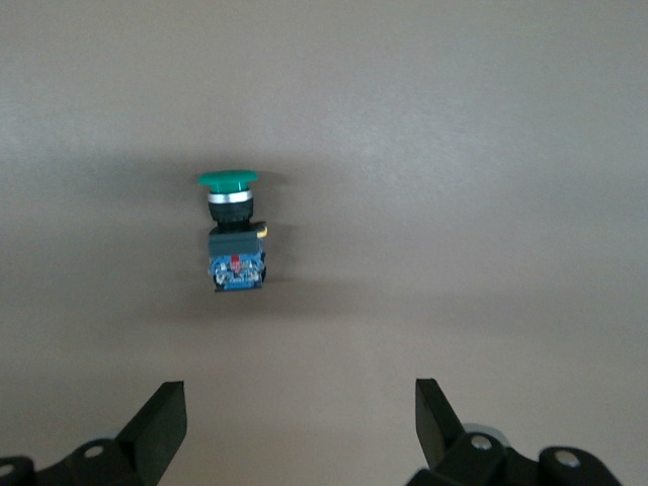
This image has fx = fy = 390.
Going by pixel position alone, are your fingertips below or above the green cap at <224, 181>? Below.
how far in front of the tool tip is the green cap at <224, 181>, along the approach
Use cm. About 9.1 cm.
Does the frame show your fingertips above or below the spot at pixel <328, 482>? Above.
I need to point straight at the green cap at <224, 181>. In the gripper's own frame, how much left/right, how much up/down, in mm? Left 52 mm, up 89 mm.
